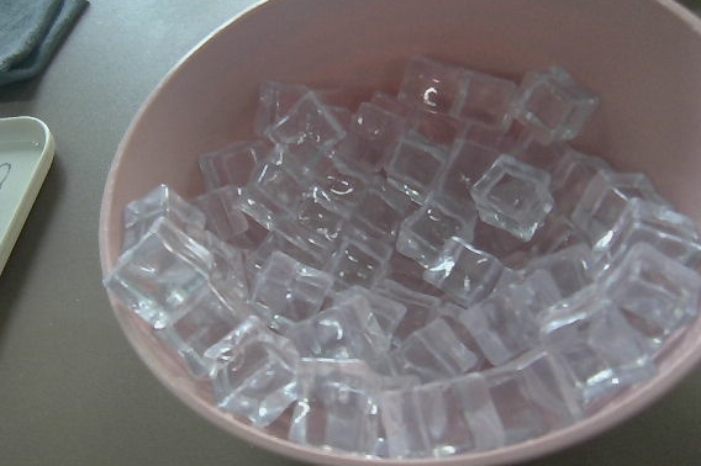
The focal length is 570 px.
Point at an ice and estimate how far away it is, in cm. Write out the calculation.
Position in the image: (554, 104)
Edges: (522, 80), (581, 128)
Span in the image = √((581 - 522)² + (128 - 80)²) = 76 px
Physical span ≈ 3.1 cm
Distance = focal length · physical span / span in the image = 570 · 3.1 / 76 = 23.2 cm
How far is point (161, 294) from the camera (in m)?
0.173
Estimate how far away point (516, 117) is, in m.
0.228
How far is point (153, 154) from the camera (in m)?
0.217
